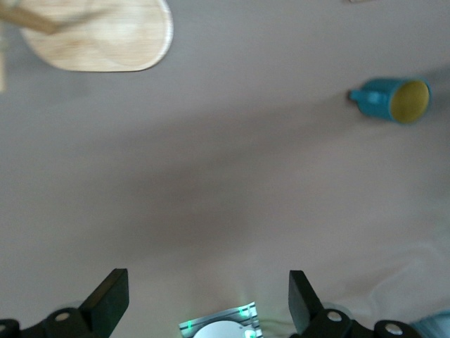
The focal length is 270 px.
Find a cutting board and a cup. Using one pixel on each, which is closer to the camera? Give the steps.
Cutting board: pixel (103, 35), depth ≈ 42.5 cm
Cup: pixel (399, 100), depth ≈ 49.5 cm
Compare the depths: 42.5 < 49.5
Closer: cutting board
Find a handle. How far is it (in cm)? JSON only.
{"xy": [375, 98], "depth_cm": 48.2}
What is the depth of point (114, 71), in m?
0.449
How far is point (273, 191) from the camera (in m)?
0.585
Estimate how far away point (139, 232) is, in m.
0.563
